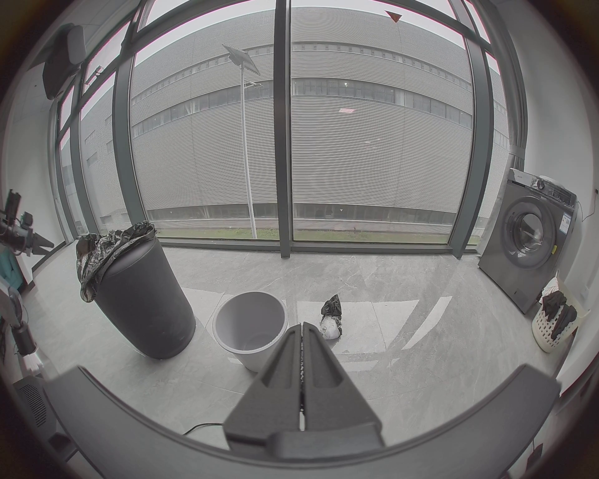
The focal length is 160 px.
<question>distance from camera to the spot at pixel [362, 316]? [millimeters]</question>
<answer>The camera sees the spot at pixel [362, 316] at a depth of 685 millimeters.</answer>
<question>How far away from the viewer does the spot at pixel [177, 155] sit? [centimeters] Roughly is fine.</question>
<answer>The range from the camera to the spot at pixel [177, 155] is 91 centimeters.</answer>
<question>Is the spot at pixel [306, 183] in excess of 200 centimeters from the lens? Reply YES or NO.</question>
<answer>NO</answer>
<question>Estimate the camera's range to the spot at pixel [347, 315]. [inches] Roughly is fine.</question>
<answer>The spot at pixel [347, 315] appears at a camera distance of 27 inches.</answer>
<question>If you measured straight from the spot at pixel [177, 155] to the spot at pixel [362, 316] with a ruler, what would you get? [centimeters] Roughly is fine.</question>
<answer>Straight-line distance, the spot at pixel [177, 155] to the spot at pixel [362, 316]: 155 centimeters.</answer>
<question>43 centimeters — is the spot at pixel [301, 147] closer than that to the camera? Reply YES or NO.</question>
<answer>NO</answer>
